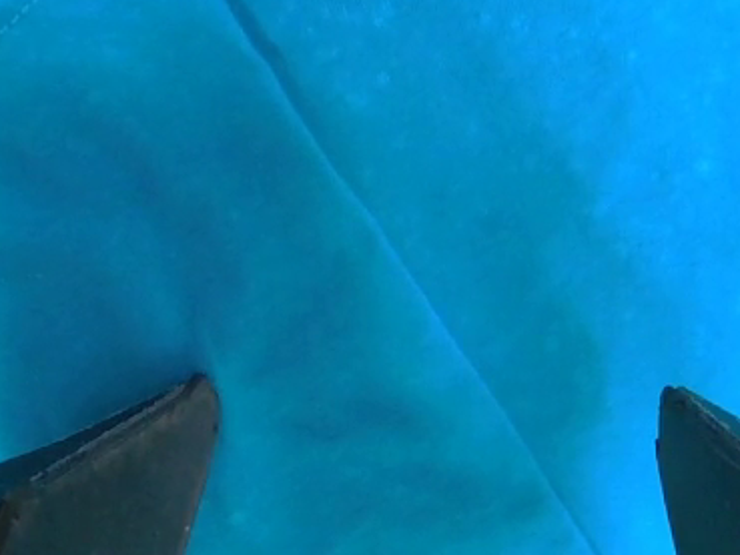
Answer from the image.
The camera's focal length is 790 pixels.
Query: Now find how far the surface at <450, 5> is from the surface at <169, 363>. In inches, please. No need to be exact.
Result: 3 in.
Query: Report the depth value at the surface at <169, 363>. In inches, please. No need to be exact.
Result: 6 in.
Query: What is the Euclidean distance between the surface at <486, 51> and the surface at <736, 429> (inches)? No need to be exact.
Result: 3 in.
Query: Range to the surface at <486, 51> (inches)? No need to be exact.
Result: 6 in.
